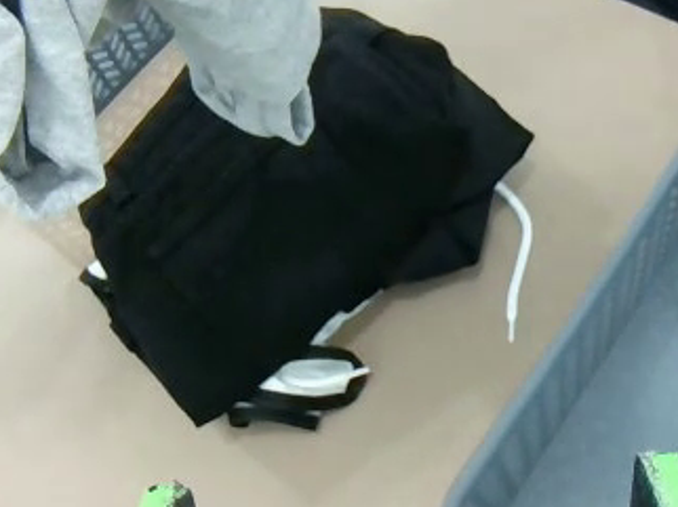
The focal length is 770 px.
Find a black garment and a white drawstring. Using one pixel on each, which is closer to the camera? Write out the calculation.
Black garment: at (236, 238), depth ~ 43.0 cm
White drawstring: at (504, 192), depth ~ 50.9 cm
Depths: 43.0 < 50.9
Closer: black garment
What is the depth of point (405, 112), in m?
0.423
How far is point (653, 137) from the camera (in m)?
0.520
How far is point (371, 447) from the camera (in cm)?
45.4
